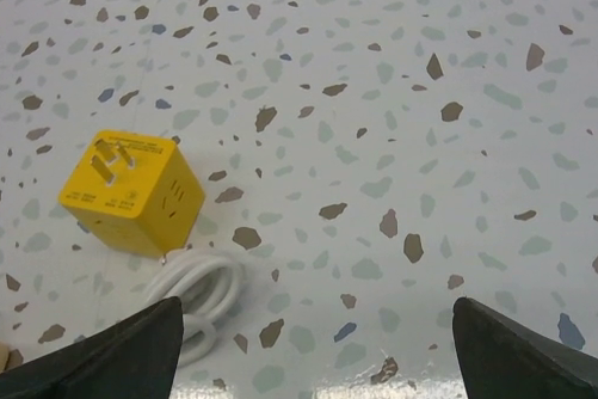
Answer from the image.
| breadth of the yellow cube @ x=135, y=192 | 8.1 cm |
| the yellow cube @ x=135, y=192 z-depth | 27.8 cm |
